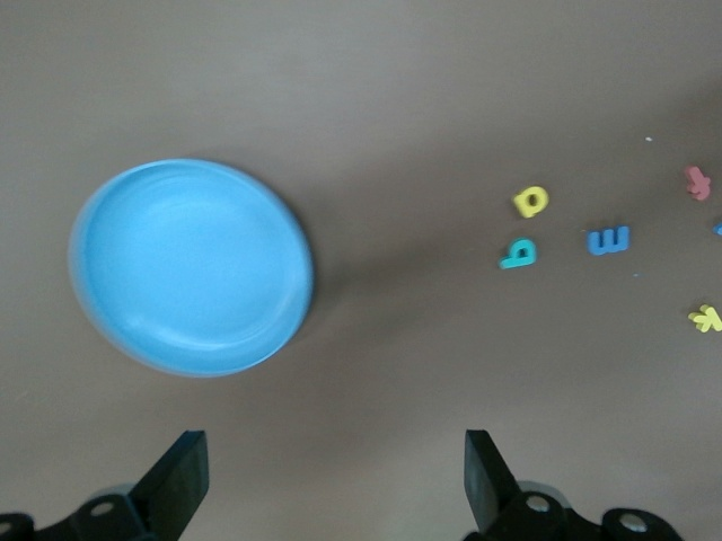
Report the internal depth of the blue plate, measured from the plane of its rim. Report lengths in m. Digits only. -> 0.02
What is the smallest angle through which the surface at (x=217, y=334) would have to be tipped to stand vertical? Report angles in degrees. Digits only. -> 79
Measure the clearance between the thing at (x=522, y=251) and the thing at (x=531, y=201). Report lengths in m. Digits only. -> 0.02
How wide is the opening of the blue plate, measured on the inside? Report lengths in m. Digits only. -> 0.19
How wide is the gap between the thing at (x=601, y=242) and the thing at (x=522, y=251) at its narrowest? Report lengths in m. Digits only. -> 0.05
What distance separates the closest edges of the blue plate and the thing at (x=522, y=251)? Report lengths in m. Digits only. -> 0.17
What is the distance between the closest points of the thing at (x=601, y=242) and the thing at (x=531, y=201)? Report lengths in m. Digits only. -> 0.05
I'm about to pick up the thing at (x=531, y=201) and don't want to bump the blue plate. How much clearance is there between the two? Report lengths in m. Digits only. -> 0.19
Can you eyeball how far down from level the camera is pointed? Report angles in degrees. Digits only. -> 71
